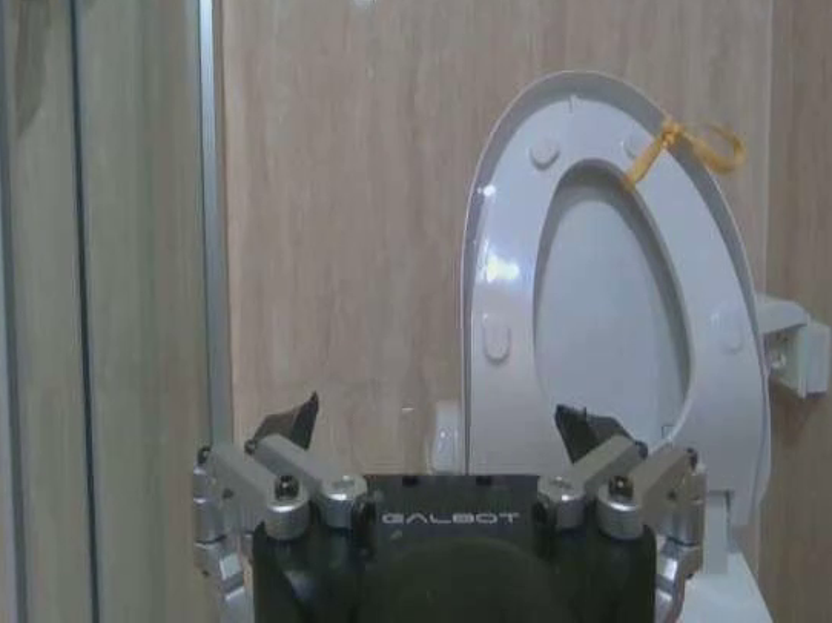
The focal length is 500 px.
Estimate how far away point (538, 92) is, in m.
0.685
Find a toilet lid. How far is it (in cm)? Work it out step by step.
Position in the image: (607, 289)
Edges: (462, 301), (750, 295)
Apparent span = √((750 − 462)² + (301 − 295)²) = 288 px
Real span ≈ 36.9 cm
Distance from the camera = focal length × real span / apparent span = 500 × 36.9 / 288 = 64.1 cm
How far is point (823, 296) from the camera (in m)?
0.876
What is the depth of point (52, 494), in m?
0.538
